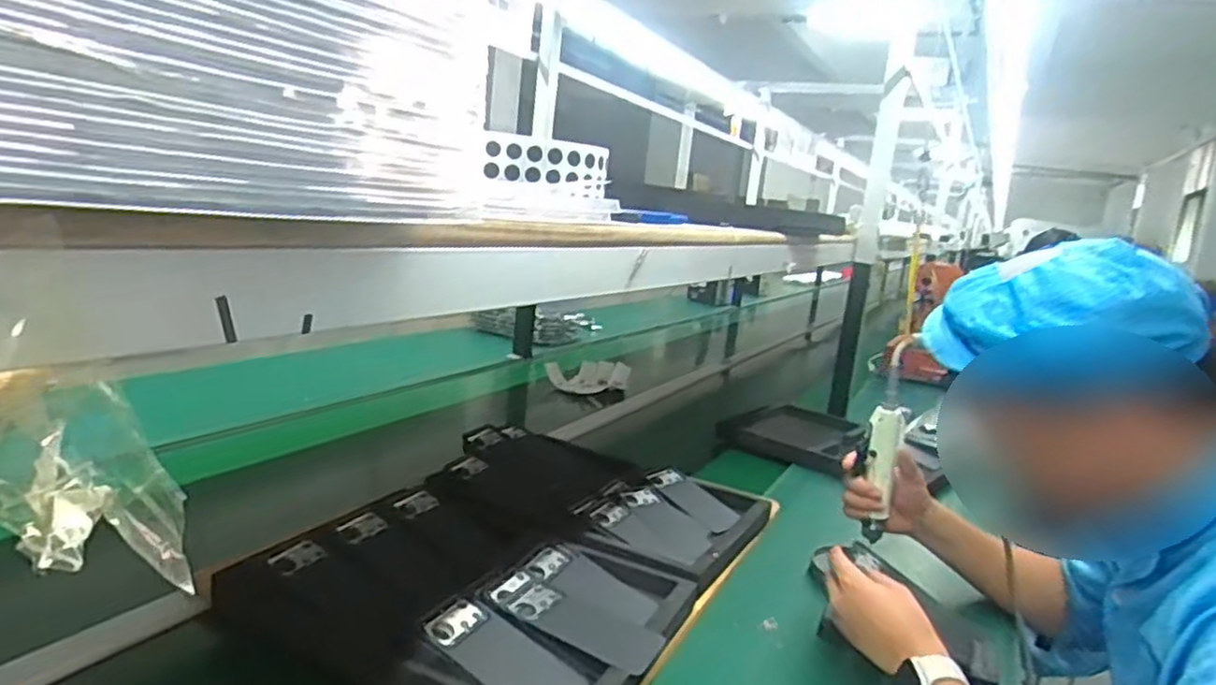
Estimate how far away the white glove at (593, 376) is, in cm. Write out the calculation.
Opposite edges: (546, 373), (631, 373)
Physical span ≈ 21.7 cm
Span in pixels = 631 − 546 = 85 px
Focal length ≈ 740 px
Distance from the camera = focal length × physical span ÷ span in pixels = 740 × 21.7 ÷ 85 = 188.9 cm
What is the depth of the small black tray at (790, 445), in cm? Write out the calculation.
Opposite edges: (723, 420), (847, 453)
Physical span ≈ 26.7 cm
Span in pixels = √((847 − 723)² + (453 − 420)²) = 128 px
Distance from the camera = focal length × physical span ÷ span in pixels = 740 × 26.7 ÷ 128 = 154.4 cm
